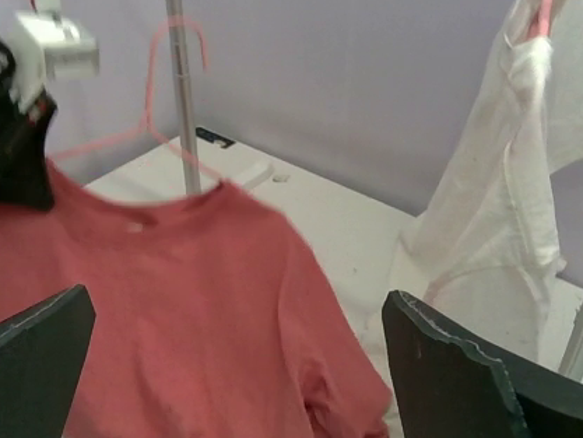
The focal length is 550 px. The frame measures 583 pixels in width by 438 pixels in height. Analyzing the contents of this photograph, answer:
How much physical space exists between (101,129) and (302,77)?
385 mm

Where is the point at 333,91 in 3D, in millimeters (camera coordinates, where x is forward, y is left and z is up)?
(916, -68, 209)

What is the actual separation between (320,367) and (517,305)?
0.235 m

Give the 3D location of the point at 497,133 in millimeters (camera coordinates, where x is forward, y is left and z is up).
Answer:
(636, -231, 96)

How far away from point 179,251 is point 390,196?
47.7cm

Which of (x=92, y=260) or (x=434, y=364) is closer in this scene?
(x=434, y=364)

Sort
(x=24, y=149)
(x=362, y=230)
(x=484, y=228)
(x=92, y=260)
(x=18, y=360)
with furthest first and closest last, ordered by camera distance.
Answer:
1. (x=362, y=230)
2. (x=92, y=260)
3. (x=24, y=149)
4. (x=484, y=228)
5. (x=18, y=360)

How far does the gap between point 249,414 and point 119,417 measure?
128mm

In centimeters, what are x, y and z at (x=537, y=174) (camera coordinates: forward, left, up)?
(33.7, -14.7, 2.7)

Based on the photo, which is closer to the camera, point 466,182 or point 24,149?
point 24,149

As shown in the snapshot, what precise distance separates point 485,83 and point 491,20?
3.62 inches

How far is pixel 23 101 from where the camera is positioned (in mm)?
389

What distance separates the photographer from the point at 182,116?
2.538 ft

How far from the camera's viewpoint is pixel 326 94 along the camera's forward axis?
927 mm

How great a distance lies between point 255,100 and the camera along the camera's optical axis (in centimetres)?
103.7

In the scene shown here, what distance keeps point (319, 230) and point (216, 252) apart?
1.084 feet

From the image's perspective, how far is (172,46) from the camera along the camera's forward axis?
713 mm

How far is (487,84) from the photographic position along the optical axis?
0.681 meters

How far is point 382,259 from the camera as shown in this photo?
2.698 ft

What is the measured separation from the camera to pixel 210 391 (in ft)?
1.802

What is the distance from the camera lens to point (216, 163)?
1040 mm

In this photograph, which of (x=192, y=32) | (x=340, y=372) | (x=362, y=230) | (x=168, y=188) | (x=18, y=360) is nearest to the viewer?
(x=18, y=360)

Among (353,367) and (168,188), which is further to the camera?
(168,188)
